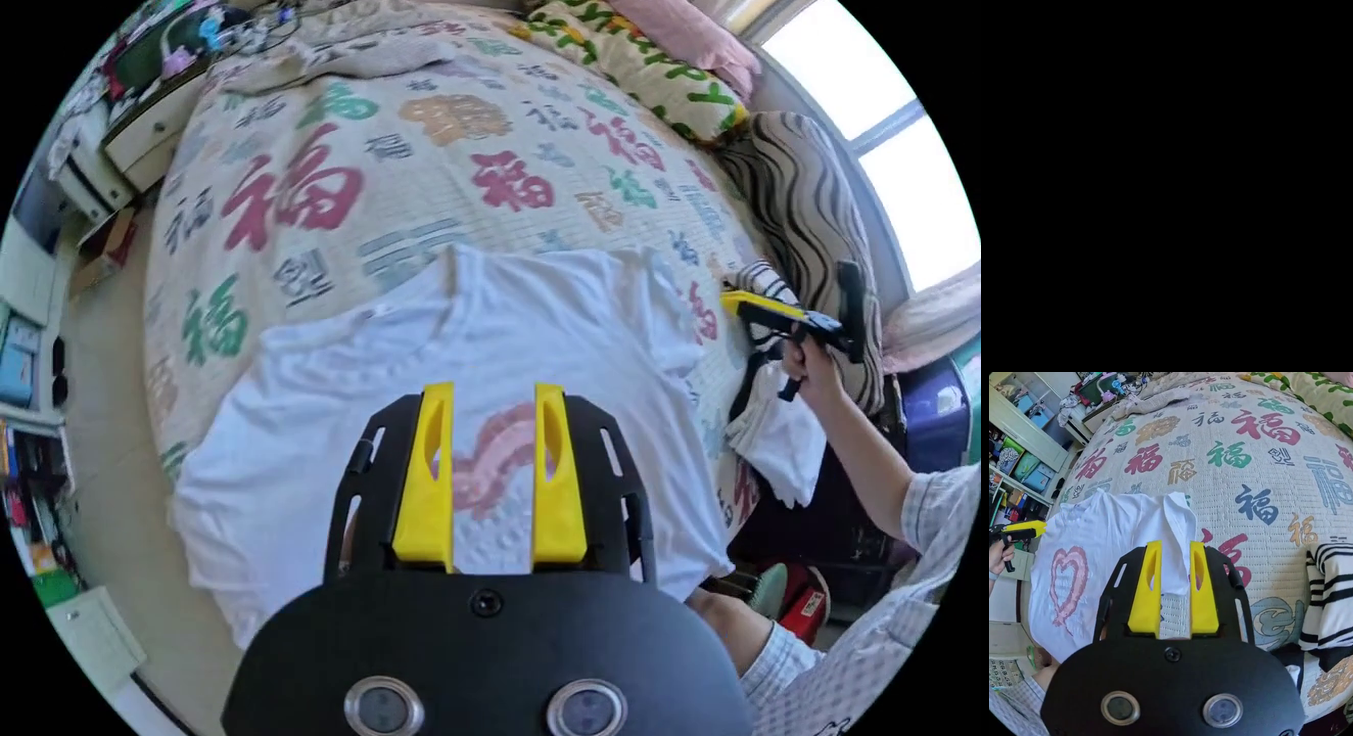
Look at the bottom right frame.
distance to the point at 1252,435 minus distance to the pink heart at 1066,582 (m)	-0.111
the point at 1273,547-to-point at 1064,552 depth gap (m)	0.197
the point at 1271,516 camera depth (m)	0.221
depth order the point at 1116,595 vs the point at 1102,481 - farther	point at 1102,481
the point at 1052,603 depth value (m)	0.388
